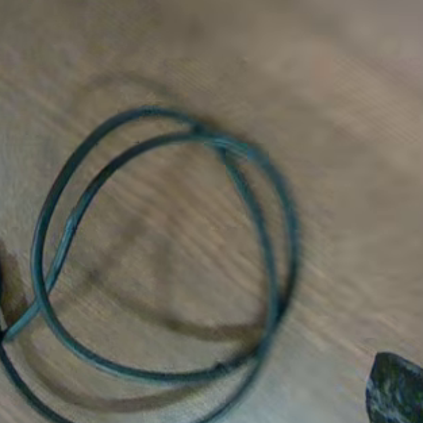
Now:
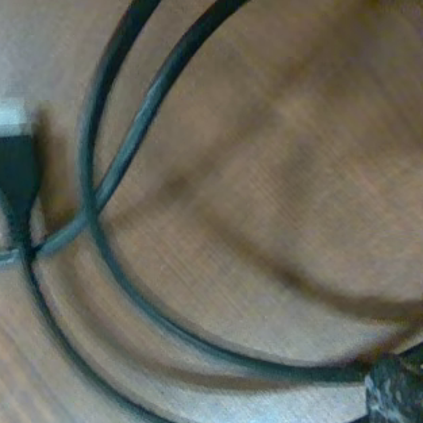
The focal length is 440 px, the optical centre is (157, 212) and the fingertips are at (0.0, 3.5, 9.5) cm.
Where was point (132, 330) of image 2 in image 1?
[77, 378]
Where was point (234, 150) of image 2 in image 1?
[124, 249]
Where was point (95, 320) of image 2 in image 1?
[49, 380]
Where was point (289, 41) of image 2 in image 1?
[146, 183]
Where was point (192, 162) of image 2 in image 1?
[100, 259]
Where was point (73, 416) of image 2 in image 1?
out of view
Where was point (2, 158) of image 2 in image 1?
out of view
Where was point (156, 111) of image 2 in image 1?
[74, 231]
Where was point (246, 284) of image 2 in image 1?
[146, 332]
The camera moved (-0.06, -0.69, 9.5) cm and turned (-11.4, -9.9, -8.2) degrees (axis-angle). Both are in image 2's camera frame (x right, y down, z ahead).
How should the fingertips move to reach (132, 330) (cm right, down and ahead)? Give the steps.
Match in image 1: (77, 378)
Lens distortion: small
With the camera's turn undone = (77, 378) rotated by (11.4, 9.9, 8.2) degrees = (141, 275)
Disparity in y = 275 - 330 = -55 px
Pixels from centre = 275 - 212 = 63 px
Depth = (focal length * move down - pixels from centre * move ahead) / disparity = (440 * (-0.69) - 63 * 9.5) / (-55) = (-303.6 - 598.5) / (-55) = -902.1 / (-55) = 16.4 cm
Right of the camera = (x - centre x) * depth / focal length = (132 - 157) * 16.4 / 440 = -0.9 cm
Down from the camera = (y - centre y) * depth / focal length = (330 - 212) * 16.4 / 440 = 4.4 cm
From the fingertips = (right, down, depth) - fingertips = (-0.9, 4.4, 16.4) - (0.0, 3.5, 9.5) = (-0.9, 0.9, 6.9) cm
Between the fingers? no
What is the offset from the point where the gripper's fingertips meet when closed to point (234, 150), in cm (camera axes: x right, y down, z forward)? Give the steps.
Match in image 1: (124, 249)
Lens distortion: small
With the camera's turn undone = (124, 249) rotated by (11.4, 9.9, 8.2) degrees = (202, 162)
Disparity in x = 202 - 234 = -32 px
Pixels from centre = 202 - 157 = 45 px
Depth = (focal length * move right - pixels from centre * move ahead) / disparity = (440 * (-0.06) - 45 * 9.5) / (-32) = (-26.4 - 427.5) / (-32) = -453.9 / (-32) = 14.2 cm
Right of the camera = (x - centre x) * depth / focal length = (234 - 157) * 14.2 / 440 = 2.5 cm
Down from the camera = (y - centre y) * depth / focal length = (150 - 212) * 14.2 / 440 = -2.0 cm
From the fingertips = (right, down, depth) - fingertips = (2.5, -2.0, 14.2) - (0.0, 3.5, 9.5) = (2.5, -5.5, 4.7) cm
Between the fingers? no
